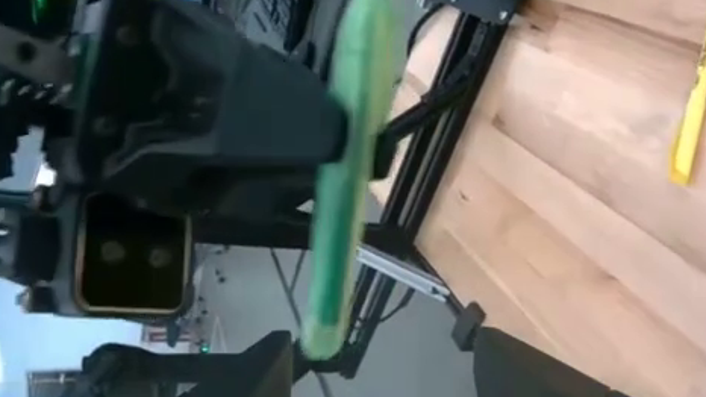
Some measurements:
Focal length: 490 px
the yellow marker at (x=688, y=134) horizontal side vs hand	right
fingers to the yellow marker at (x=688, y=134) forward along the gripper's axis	291 mm
